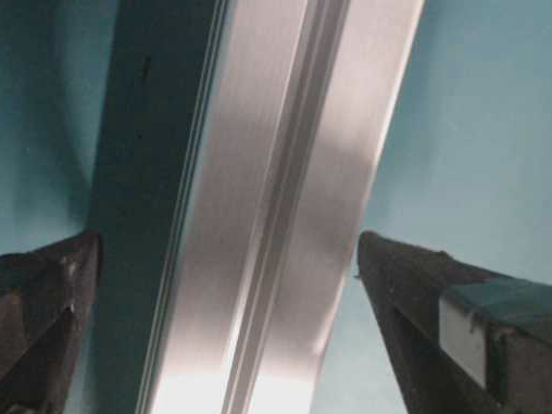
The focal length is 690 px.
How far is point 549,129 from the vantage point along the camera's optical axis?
0.181 meters

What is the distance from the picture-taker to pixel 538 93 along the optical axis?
178 millimetres

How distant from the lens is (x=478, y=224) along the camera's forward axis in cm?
18.8

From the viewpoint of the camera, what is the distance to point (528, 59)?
175 mm

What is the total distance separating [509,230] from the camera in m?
0.190

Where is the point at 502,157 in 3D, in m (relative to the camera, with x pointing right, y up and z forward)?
(0.059, 0.013, 0.183)

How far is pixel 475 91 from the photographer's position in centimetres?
17.7

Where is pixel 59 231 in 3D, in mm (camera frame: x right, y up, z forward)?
(-52, -6, 164)

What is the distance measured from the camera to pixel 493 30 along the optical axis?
0.173m

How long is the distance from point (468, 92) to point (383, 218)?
39 millimetres

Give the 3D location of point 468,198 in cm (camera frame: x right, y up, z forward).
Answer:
(5.1, 0.2, 18.6)

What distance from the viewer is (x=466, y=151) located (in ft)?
0.597

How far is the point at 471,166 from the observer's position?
18.3 centimetres
